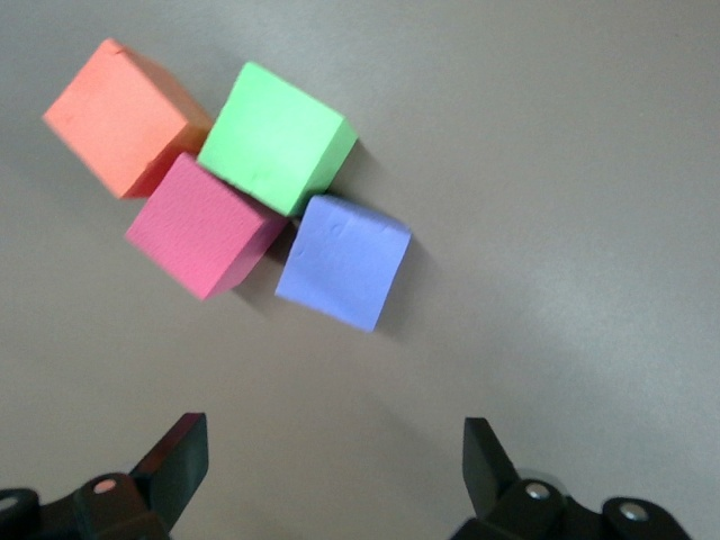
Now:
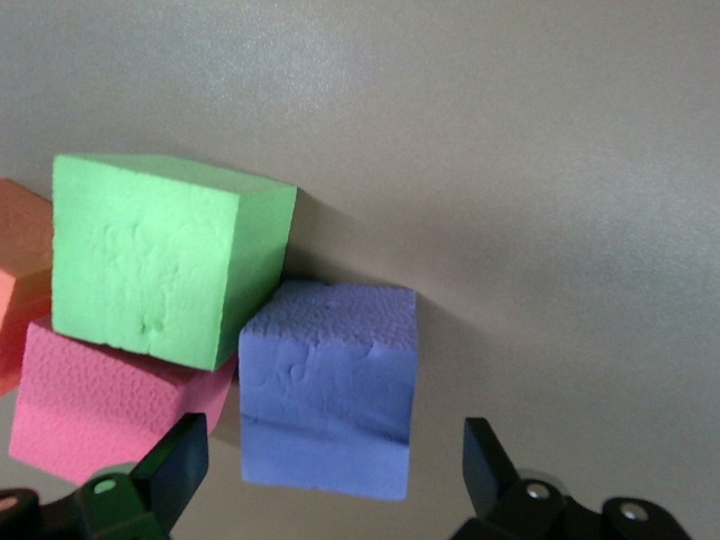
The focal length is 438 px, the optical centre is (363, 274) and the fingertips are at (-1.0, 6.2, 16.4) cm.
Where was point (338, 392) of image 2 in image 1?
[357, 249]
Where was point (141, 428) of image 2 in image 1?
[224, 240]
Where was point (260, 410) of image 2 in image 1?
[306, 248]
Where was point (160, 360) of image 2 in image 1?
[255, 200]
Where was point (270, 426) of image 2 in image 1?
[308, 260]
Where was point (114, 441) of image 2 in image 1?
[201, 245]
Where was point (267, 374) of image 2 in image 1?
[319, 227]
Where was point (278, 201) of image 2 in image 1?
[348, 139]
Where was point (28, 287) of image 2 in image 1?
[187, 132]
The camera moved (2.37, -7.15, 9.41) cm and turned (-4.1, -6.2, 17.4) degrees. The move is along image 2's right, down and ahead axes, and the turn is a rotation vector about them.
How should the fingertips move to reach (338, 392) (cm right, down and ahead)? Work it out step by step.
Match in image 1: (357, 249)
Lens distortion: small
Without the rotation = (357, 249) rotated by (4.1, 6.2, -17.4) degrees = (392, 213)
Disparity in y = 213 − 392 = -179 px
Pixels from centre = 213 − 274 = -61 px
Depth = (focal length × move down − pixels from centre × move ahead) / disparity = (438 × (-7.15) − (-61) × 9.41) / (-179) = (-3131.7 − (-574.01)) / (-179) = -2557.69 / (-179) = 14.3 cm
Right of the camera = (x − centre x) × depth / focal length = (338 − 363) × 14.3 / 438 = -0.8 cm
Down from the camera = (y − centre y) × depth / focal length = (392 − 274) × 14.3 / 438 = 3.9 cm
From the fingertips = (right, down, depth) − fingertips = (-0.8, 3.9, 14.3) − (-1.0, 6.2, 16.4) = (0.2, -2.3, -2.1) cm
Would closing now pinch that exact spot? no
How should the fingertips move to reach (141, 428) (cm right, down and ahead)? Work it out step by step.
Match in image 1: (224, 240)
Lens distortion: small
Without the rotation = (224, 240) rotated by (4.1, 6.2, -17.4) degrees = (265, 245)
Disparity in y = 245 − 428 = -183 px
Pixels from centre = 245 − 274 = -29 px
Depth = (focal length × move down − pixels from centre × move ahead) / disparity = (438 × (-7.15) − (-29) × 9.41) / (-183) = (-3131.7 − (-272.89)) / (-183) = -2858.81 / (-183) = 15.6 cm
Right of the camera = (x − centre x) × depth / focal length = (141 − 363) × 15.6 / 438 = -7.9 cm
Down from the camera = (y − centre y) × depth / focal length = (428 − 274) × 15.6 / 438 = 5.5 cm
From the fingertips = (right, down, depth) − fingertips = (-7.9, 5.5, 15.6) − (-1.0, 6.2, 16.4) = (-6.9, -0.7, -0.8) cm
Would closing now pinch that exact spot? no
